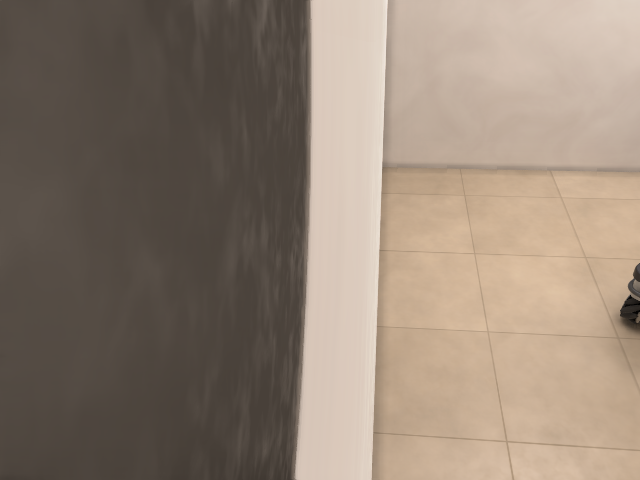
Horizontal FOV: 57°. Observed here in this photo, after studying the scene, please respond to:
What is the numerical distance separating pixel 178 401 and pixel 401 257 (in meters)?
2.195

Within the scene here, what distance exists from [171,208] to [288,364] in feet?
1.417

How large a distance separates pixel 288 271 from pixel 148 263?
0.405 meters

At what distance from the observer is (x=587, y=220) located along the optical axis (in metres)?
2.619

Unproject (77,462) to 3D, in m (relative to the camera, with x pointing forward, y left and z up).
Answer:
(0.203, 0.085, -0.078)

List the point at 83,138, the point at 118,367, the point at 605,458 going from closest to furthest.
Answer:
the point at 83,138, the point at 118,367, the point at 605,458

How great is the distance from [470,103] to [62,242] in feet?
9.193

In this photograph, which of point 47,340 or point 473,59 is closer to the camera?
point 47,340

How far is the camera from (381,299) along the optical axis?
7.422 ft

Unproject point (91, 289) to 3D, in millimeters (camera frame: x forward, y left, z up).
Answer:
(209, 82, -18)

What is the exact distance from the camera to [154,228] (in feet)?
0.872

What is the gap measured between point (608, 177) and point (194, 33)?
2993 mm

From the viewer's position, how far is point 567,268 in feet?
7.763

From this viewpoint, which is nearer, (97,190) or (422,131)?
(97,190)

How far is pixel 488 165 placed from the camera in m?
2.985

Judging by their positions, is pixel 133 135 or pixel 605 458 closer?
pixel 133 135

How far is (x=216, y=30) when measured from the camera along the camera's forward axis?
0.352m

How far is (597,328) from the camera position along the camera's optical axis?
82.74 inches

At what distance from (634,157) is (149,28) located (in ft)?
10.176

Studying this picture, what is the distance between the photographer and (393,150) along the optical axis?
2988 millimetres

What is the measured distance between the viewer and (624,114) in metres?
2.748

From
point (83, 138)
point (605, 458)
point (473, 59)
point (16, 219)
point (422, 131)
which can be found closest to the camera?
point (16, 219)

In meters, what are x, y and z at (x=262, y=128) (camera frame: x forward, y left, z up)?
(0.495, 0.049, 0.095)
